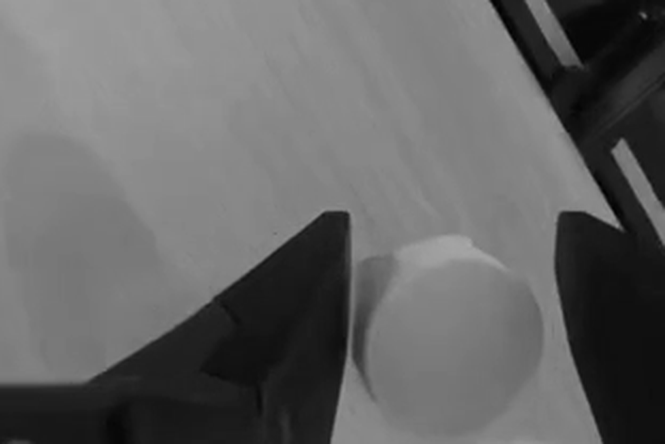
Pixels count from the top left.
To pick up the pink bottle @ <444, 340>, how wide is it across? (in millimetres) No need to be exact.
26
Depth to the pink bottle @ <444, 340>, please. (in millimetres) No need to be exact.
93
